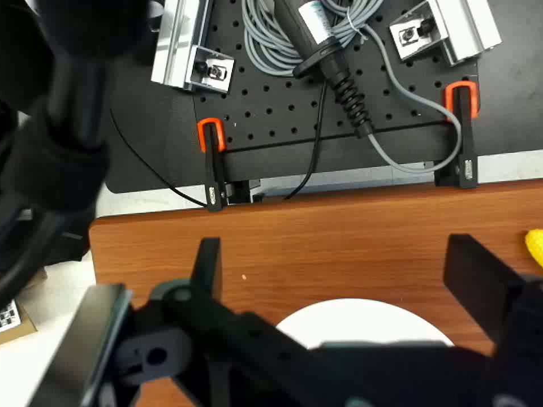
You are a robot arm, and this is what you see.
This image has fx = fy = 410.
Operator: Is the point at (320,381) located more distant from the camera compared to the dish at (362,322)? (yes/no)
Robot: no
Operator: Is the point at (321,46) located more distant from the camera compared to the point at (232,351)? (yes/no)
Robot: yes
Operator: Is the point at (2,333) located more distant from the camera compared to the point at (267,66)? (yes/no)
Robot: yes
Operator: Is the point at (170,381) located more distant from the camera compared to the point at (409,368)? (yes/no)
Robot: yes
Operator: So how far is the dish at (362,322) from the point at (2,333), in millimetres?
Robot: approx. 1536 millimetres
